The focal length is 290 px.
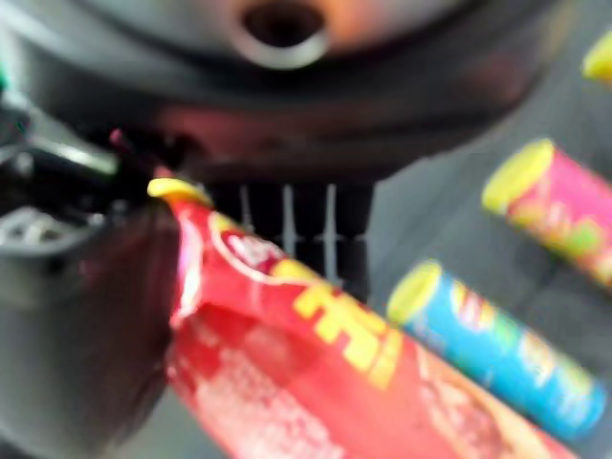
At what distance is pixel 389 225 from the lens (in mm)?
426

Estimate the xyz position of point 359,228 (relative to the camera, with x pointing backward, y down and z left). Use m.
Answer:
(-0.108, -0.004, -0.020)

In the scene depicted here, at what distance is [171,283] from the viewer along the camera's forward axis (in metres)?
0.069

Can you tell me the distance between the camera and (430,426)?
0.071 meters

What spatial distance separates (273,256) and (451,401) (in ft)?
0.201

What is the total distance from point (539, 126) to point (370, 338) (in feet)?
1.517

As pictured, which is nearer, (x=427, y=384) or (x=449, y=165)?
(x=427, y=384)

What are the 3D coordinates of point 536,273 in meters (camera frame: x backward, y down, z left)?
(-0.389, 0.046, -0.312)

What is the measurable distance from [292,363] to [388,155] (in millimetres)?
56

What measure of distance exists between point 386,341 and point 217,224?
0.196 feet

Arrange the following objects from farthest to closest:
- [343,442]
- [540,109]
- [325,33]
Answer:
[540,109]
[343,442]
[325,33]

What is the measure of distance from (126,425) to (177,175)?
6.2 centimetres

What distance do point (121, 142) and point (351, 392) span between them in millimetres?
75

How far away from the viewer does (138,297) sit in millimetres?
61

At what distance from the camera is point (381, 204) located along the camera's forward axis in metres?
0.427

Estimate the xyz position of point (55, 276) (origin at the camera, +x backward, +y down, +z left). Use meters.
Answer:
(-0.047, 0.006, 0.041)

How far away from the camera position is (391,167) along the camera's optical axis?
0.227 ft

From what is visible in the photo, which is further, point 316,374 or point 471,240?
point 471,240

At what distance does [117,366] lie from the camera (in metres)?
0.063

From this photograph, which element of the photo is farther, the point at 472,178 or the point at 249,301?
the point at 472,178

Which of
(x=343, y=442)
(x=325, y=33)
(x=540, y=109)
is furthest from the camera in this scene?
(x=540, y=109)

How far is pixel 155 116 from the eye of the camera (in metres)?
0.049

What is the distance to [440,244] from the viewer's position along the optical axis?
414 mm
